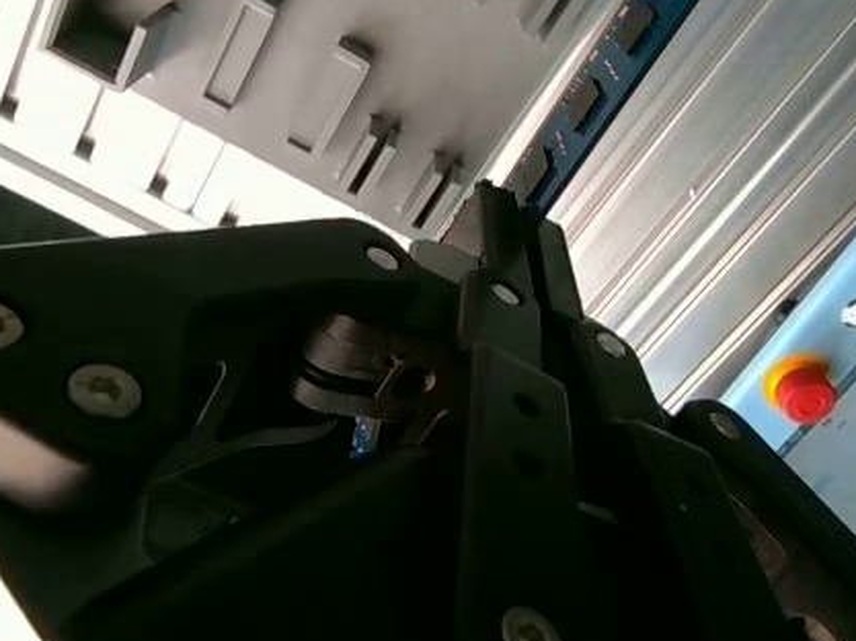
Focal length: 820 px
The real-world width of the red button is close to one inch.
